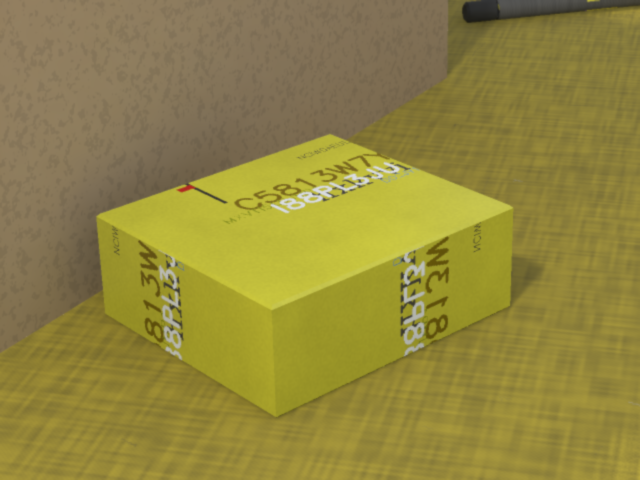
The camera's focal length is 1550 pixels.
> If I'm looking through this camera, how far away is pixel (88, 217)?
[A] 131.4 centimeters
[B] 74.2 centimeters
[C] 23.6 centimeters
[D] 41.9 centimeters
D
> Range to the box at (305, 268)?
[A] 177.1 centimeters
[B] 37.2 centimeters
[C] 17.1 centimeters
[D] 81.2 centimeters
B
> How far off is pixel (88, 217) from the box at (305, 268)?
[A] 1.8 centimeters
[B] 4.7 centimeters
[C] 7.6 centimeters
[D] 2.9 centimeters
C
